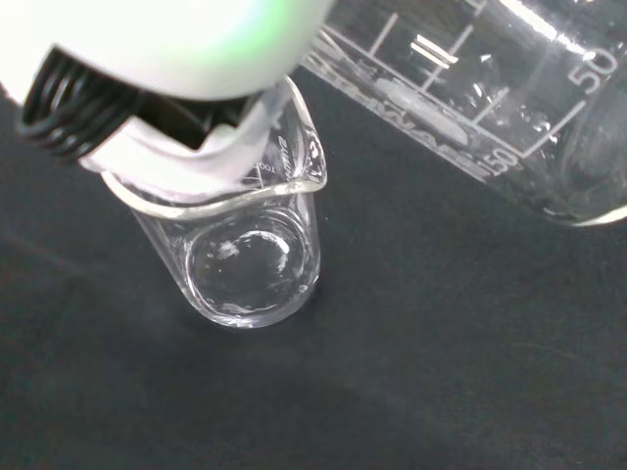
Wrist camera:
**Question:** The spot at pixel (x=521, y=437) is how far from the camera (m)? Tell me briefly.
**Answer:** 0.231 metres from the camera.

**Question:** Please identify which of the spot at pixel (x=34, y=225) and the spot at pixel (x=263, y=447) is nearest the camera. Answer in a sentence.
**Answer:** The nearer one is the spot at pixel (x=263, y=447).

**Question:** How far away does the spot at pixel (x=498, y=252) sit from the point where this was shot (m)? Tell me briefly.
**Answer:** 0.273 metres or so.

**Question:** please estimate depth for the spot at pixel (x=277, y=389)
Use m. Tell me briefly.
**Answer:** 0.244 metres from the camera.

